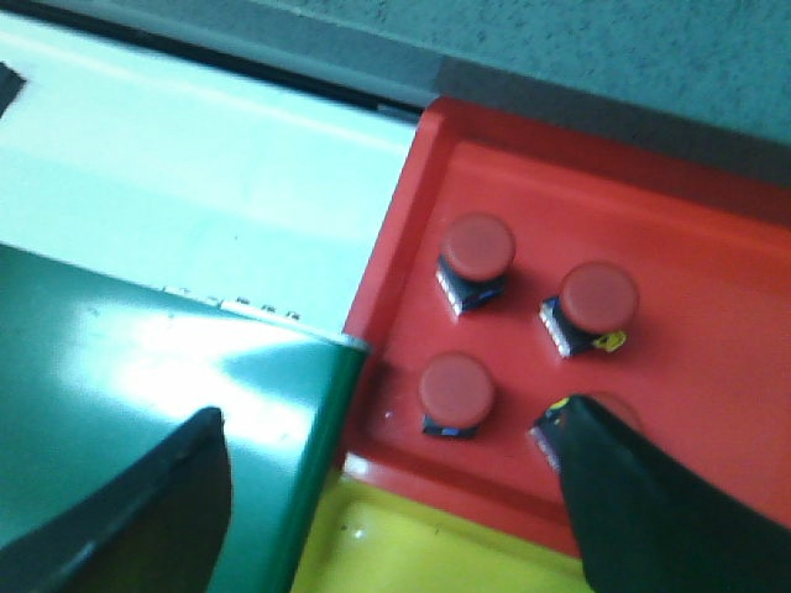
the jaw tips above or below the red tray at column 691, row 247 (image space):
below
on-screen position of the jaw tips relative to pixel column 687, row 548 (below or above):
above
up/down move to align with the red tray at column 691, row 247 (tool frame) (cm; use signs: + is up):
-4.4
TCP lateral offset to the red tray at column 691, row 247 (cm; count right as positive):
+18.4
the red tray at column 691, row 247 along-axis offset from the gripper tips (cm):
27.2
